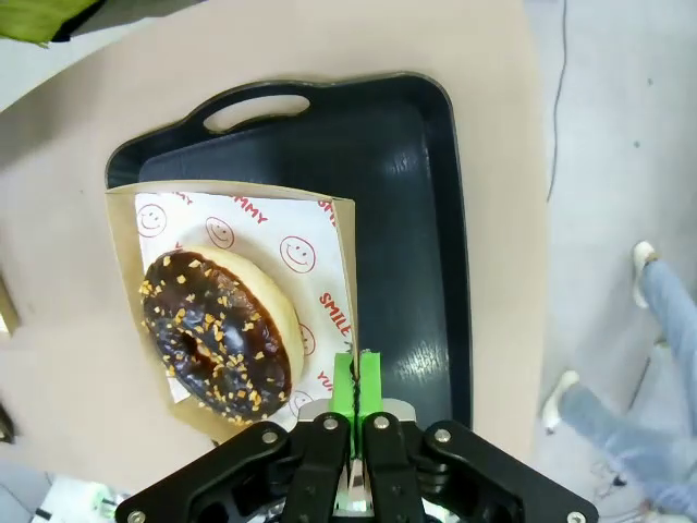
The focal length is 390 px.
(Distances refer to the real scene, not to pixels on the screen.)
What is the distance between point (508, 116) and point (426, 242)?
4.94 inches

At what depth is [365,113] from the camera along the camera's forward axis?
0.287 metres

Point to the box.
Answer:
(122, 239)

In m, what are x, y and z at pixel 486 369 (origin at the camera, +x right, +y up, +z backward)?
(0.141, -0.103, -0.382)

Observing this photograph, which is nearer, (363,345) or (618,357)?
(363,345)

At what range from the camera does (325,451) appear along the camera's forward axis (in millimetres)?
93

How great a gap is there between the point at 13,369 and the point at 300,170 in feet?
1.795

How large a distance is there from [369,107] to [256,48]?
10.2 cm

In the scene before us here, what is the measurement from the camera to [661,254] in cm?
117.6

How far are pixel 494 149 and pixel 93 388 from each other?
0.537 m

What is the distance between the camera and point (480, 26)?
256mm

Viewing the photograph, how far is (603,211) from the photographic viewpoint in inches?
44.38

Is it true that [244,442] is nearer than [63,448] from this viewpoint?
Yes

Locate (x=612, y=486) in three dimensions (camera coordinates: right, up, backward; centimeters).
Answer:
(163.5, -134.4, -180.2)

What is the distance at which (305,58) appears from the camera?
27.4cm

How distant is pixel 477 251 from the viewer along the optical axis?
33.1cm

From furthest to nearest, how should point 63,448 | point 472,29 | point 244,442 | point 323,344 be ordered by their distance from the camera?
1. point 63,448
2. point 472,29
3. point 323,344
4. point 244,442

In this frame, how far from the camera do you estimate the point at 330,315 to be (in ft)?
0.520
